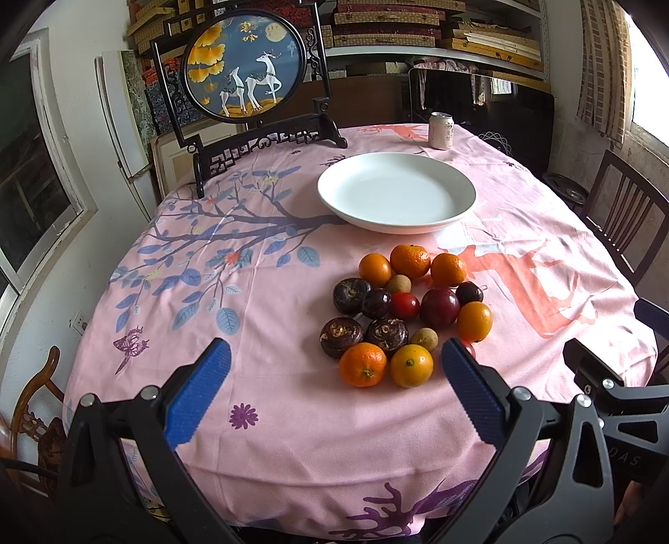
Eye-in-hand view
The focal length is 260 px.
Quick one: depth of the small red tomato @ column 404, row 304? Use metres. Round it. About 0.23 m from the camera.
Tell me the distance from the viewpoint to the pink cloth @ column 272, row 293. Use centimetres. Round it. 29 cm, roughly.
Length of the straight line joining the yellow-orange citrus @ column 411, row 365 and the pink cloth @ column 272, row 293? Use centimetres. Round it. 18 cm or so.
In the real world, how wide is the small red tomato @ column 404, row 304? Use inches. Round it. 1 in
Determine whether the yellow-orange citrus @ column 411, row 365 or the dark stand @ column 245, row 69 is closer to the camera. It looks like the yellow-orange citrus is nearer.
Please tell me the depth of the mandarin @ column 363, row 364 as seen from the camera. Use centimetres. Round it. Approximately 19 cm.
